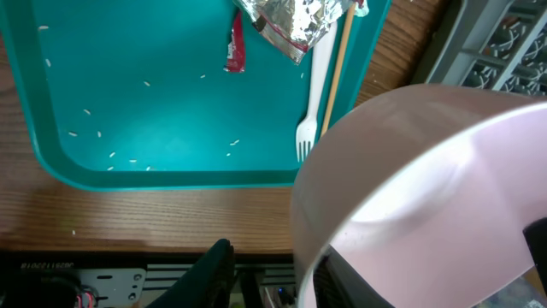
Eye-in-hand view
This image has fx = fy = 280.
fingertip plane to the foil wrapper:
18.5 cm.
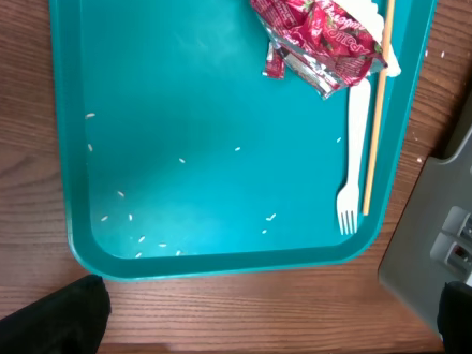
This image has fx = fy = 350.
fingertip plane to the teal tray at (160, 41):
20.8 cm.
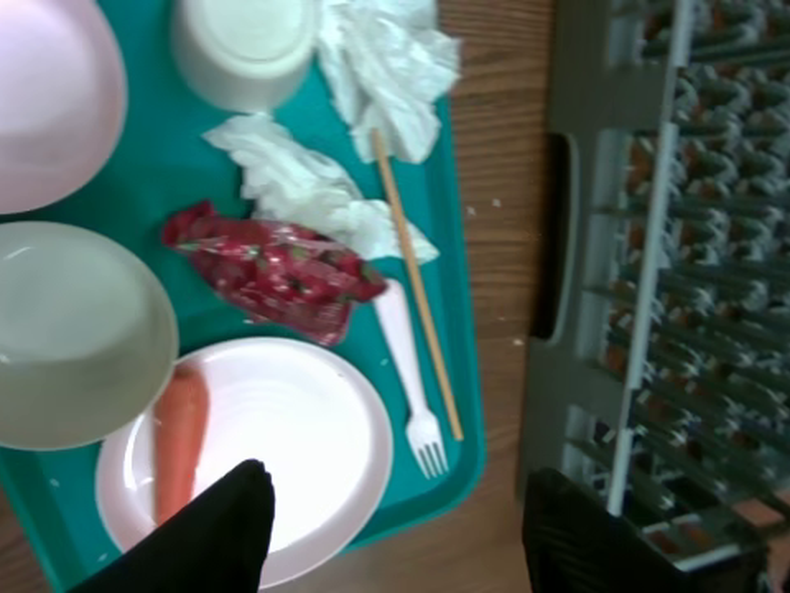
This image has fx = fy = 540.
fingertip plane to the small white bowl at (38, 335):
18.7 cm.
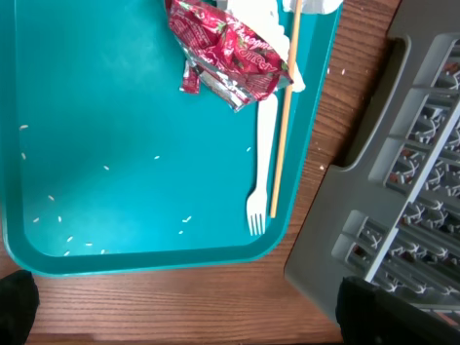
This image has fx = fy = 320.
fingertip plane to the teal tray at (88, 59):
20.9 cm.
